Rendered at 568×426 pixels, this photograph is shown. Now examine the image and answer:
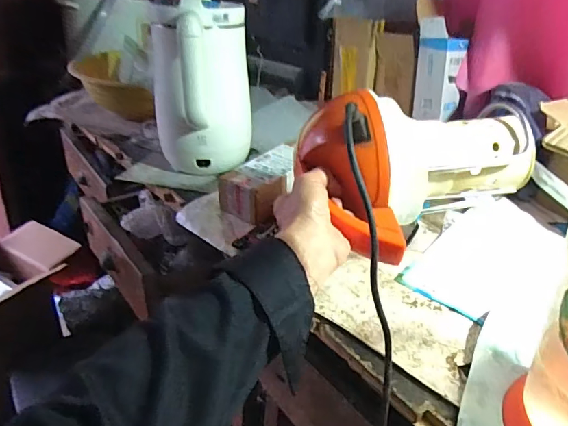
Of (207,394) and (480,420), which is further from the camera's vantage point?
(480,420)

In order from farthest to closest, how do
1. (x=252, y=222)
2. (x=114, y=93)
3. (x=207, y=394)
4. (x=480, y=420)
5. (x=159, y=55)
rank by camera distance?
1. (x=114, y=93)
2. (x=159, y=55)
3. (x=252, y=222)
4. (x=480, y=420)
5. (x=207, y=394)

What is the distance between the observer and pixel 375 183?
17.46 inches

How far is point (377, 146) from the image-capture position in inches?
17.34

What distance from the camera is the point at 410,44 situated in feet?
2.906

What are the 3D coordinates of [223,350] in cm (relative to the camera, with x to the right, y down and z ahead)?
(-4.4, 9.9, 32.4)

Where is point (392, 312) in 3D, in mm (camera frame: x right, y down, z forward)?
(128, 118, 524)

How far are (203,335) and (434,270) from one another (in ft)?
1.217

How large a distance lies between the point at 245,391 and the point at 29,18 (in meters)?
1.576

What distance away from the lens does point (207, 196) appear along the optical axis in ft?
2.452

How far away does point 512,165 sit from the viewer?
50.3 cm

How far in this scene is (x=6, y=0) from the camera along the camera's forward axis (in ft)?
4.454

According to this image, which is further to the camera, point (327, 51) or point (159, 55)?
point (327, 51)

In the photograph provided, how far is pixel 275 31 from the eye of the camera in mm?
1184

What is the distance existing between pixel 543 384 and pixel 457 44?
67.5cm

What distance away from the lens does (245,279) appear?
35.9cm

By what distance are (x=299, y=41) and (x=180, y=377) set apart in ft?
3.314

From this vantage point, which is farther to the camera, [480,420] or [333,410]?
[333,410]

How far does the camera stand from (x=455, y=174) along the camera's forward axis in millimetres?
497

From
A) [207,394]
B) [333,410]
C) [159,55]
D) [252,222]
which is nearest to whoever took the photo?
[207,394]

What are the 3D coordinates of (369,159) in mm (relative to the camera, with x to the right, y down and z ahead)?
(85, -53, 442)

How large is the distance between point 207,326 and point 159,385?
5.5 cm

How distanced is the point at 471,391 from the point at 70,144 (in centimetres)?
108.5
